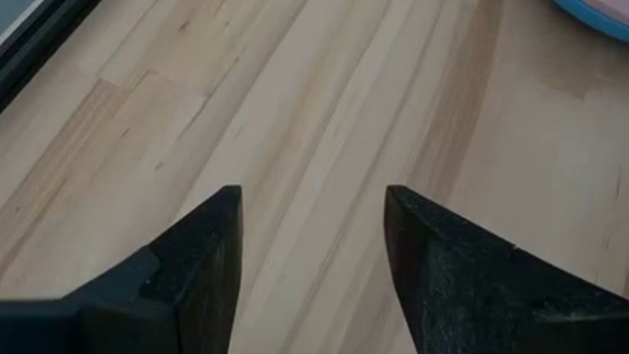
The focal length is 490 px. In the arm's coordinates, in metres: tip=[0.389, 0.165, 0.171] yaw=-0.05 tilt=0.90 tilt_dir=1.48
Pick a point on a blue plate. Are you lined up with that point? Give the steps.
Blue plate: at (578, 8)
Where the gripper would land if lowered straight down: (281, 338)
Error right in the picture ≈ 0.209 m
Error up in the picture ≈ 0.211 m
Picture right, in the arm's axes = (cos(yaw), sin(yaw)) = (cos(-0.05), sin(-0.05)) = (0.999, -0.050)
Picture up, in the arm's axes = (-sin(yaw), cos(yaw)) = (0.050, 0.999)
Move = error right × picture right + error up × picture up = 0.209 × (0.999, -0.050) + 0.211 × (0.050, 0.999) = (0.219, 0.200) m
New position = tip + move = (0.389, 0.165) + (0.219, 0.200) = (0.608, 0.365) m
Distance to move = √(0.219² + 0.200²) = 0.297 m
Lined up (within 0.02 m)? 0.297 ≥ 0.02, so no
